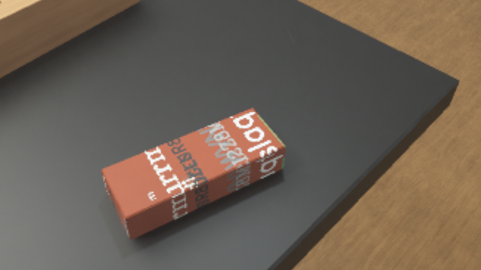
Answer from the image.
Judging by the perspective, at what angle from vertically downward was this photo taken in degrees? 42
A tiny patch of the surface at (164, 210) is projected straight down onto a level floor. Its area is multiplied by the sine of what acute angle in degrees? 1
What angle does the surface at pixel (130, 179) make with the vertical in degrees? 90
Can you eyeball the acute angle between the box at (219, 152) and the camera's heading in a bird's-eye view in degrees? 58
